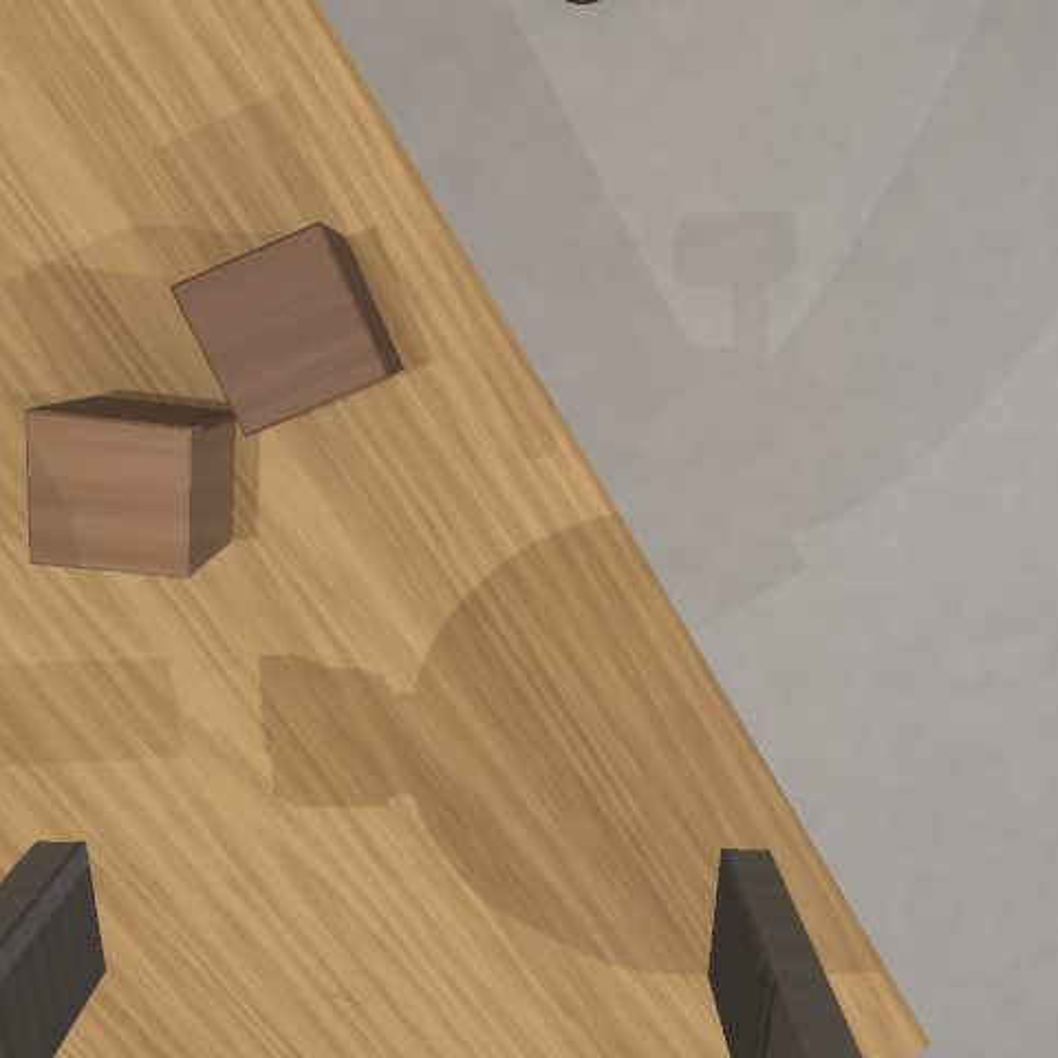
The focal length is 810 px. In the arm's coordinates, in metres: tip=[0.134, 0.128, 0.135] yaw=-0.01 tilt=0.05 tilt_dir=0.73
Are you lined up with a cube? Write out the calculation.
Cube: pixel (128, 486)
Where the gripper would land: (435, 696)
Offset right in the image ≈ -0.049 m
Offset up in the image ≈ 0.051 m
Image right, in the arm's axes = (cos(yaw), sin(yaw)) = (cos(-0.01), sin(-0.01)) = (1.000, -0.010)
Image up, in the arm's axes = (-sin(yaw), cos(yaw)) = (0.010, 1.000)
Move = offset right × image right + offset up × image up = -0.049 × (1.000, -0.010) + 0.051 × (0.010, 1.000) = (-0.048, 0.051) m
Goal = tip + move = (0.134, 0.128) + (-0.048, 0.051) = (0.086, 0.179) m
Distance to move = √((-0.048)² + 0.051²) = 0.070 m
Lined up (within 0.02 m)? 0.070 ≥ 0.02, so no
